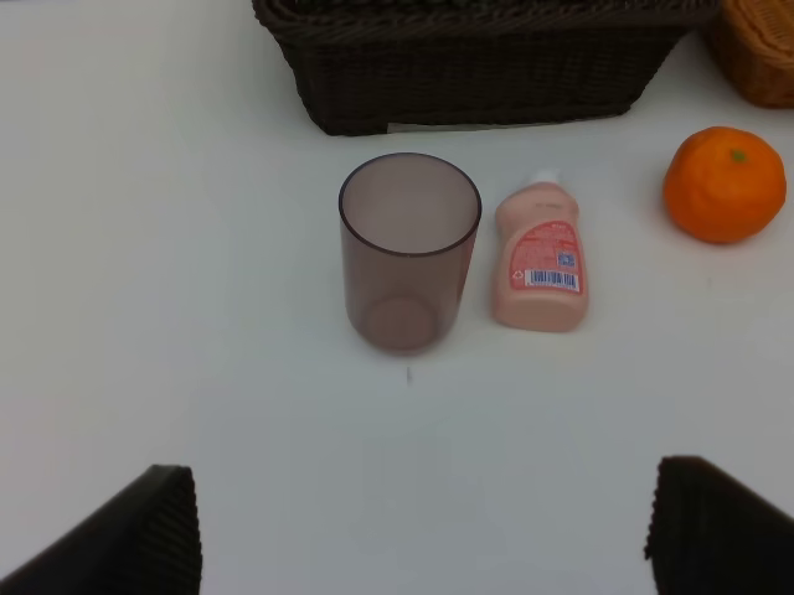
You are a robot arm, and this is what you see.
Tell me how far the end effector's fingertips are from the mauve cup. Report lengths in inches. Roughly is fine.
10
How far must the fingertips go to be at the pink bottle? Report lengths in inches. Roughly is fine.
12
